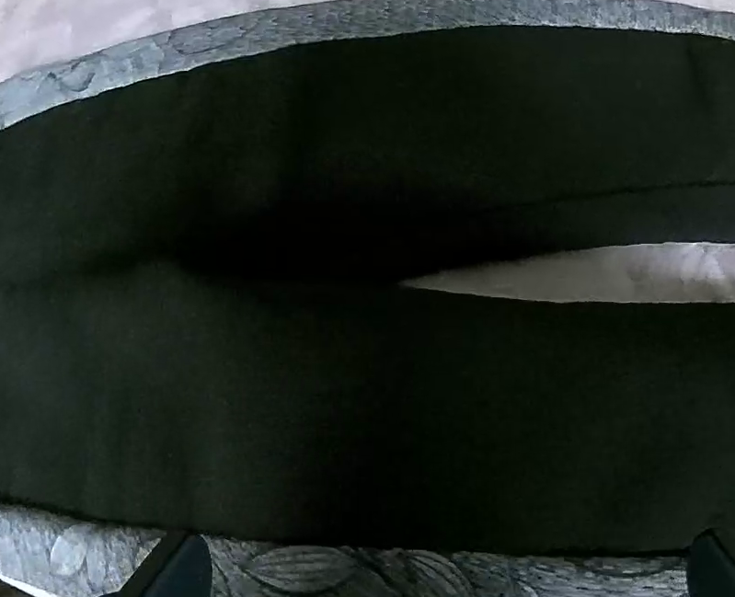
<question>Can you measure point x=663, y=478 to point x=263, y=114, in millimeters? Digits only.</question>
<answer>297</answer>
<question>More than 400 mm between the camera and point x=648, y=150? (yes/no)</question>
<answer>no</answer>
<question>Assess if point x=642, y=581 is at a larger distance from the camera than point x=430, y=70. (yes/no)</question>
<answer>no</answer>
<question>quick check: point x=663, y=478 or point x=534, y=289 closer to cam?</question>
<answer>point x=663, y=478</answer>
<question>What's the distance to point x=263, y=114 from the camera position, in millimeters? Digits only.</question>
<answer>338</answer>
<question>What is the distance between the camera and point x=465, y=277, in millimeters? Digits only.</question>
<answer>283</answer>
